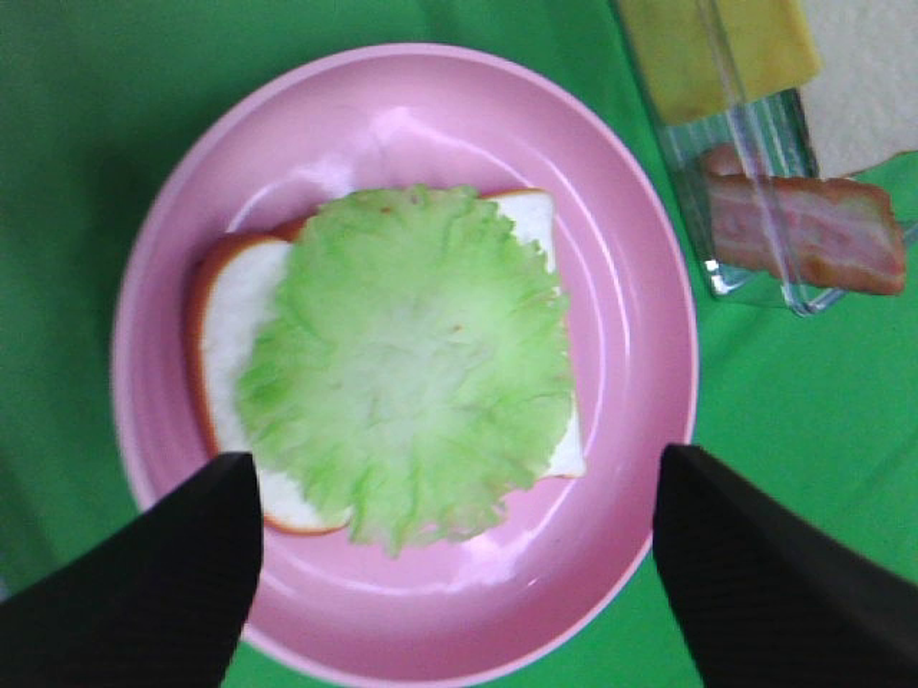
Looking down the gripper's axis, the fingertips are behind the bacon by 15cm.
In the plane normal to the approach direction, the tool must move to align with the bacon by 14cm to the right and 1cm up.
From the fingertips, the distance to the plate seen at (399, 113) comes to 15cm.
